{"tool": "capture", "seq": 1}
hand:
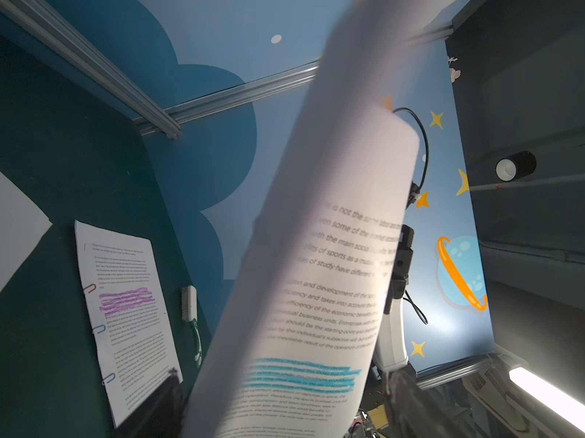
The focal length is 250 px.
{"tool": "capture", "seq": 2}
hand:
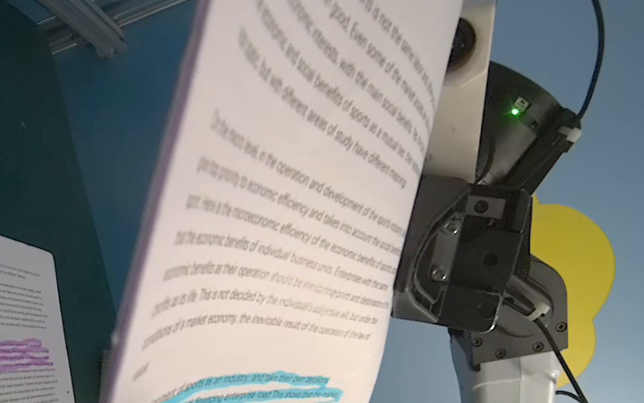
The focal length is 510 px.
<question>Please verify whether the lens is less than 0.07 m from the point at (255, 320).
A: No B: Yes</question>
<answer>A: No</answer>
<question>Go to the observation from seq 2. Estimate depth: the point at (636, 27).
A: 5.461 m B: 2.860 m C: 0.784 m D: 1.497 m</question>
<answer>C: 0.784 m</answer>
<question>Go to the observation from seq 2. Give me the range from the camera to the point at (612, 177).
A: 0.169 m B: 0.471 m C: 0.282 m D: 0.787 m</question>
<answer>D: 0.787 m</answer>
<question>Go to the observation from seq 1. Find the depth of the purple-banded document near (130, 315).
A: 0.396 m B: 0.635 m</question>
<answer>A: 0.396 m</answer>
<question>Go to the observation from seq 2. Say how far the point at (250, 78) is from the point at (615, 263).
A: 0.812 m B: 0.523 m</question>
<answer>A: 0.812 m</answer>
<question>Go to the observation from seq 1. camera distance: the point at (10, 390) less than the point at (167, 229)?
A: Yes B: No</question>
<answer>A: Yes</answer>
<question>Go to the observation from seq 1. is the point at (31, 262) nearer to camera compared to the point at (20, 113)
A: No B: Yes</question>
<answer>B: Yes</answer>
